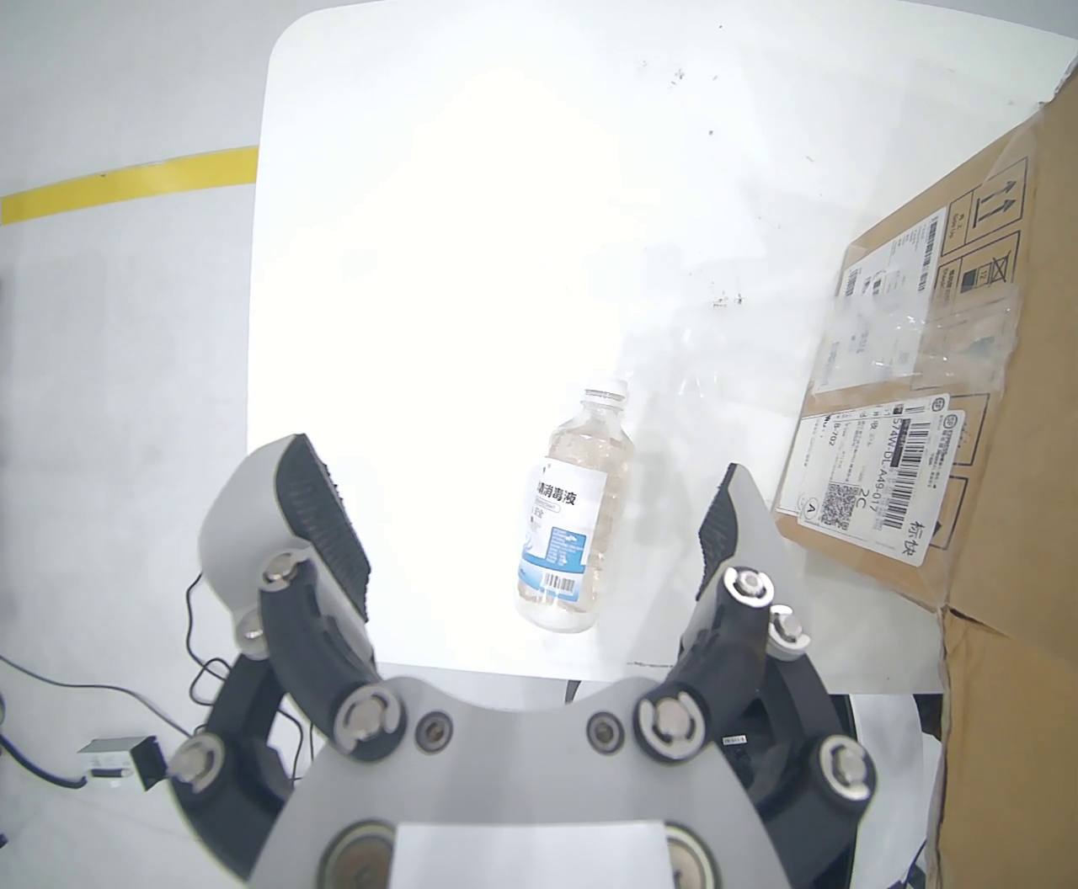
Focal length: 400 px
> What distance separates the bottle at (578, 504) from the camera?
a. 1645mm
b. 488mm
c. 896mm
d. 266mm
d
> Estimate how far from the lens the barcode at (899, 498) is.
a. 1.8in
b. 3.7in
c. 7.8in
c
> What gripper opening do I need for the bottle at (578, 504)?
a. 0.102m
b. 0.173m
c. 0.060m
c
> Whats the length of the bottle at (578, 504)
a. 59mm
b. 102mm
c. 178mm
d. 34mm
c
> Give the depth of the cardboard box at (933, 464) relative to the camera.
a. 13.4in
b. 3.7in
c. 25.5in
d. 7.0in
d
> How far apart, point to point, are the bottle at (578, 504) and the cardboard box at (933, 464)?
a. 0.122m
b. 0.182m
b
